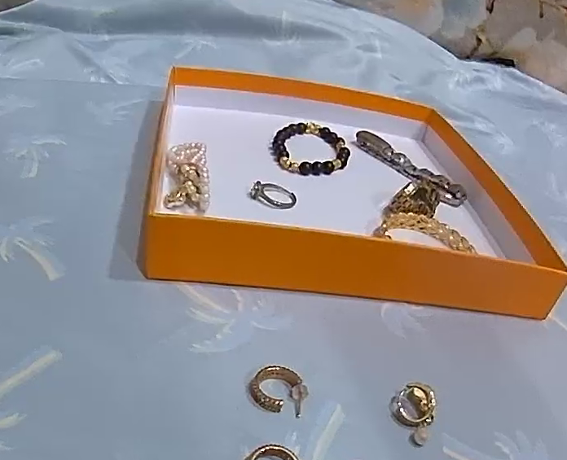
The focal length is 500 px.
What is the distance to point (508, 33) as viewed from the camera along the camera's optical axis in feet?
1.915

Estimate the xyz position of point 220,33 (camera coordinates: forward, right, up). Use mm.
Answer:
(455, -51, 190)

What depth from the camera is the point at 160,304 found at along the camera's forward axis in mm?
188

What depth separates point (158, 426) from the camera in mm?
142

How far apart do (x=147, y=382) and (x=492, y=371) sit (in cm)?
14.5

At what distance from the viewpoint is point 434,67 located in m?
0.483

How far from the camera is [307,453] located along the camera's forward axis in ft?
0.481

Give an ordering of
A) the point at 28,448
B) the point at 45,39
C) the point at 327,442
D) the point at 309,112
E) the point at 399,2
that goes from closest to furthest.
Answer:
the point at 28,448 < the point at 327,442 < the point at 309,112 < the point at 45,39 < the point at 399,2

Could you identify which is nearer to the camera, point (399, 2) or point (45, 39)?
point (45, 39)

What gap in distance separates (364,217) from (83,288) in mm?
157

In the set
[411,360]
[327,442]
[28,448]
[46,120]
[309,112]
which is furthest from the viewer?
[309,112]

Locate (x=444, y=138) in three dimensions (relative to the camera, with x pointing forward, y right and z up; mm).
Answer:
(370, 125, 73)

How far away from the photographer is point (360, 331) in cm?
20.0

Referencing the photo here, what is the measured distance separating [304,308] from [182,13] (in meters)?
0.355

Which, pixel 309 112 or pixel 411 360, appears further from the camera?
pixel 309 112

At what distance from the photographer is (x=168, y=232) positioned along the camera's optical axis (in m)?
0.187

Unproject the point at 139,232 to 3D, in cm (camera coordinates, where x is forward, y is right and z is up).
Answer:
(22.5, -6.6, 0.0)

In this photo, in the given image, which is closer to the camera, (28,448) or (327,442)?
(28,448)

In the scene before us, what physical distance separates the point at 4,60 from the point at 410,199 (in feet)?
1.164

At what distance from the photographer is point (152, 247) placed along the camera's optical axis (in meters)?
0.191

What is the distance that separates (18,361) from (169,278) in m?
0.070

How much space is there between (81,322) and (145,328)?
0.079 feet

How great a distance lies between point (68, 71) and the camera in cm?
39.1
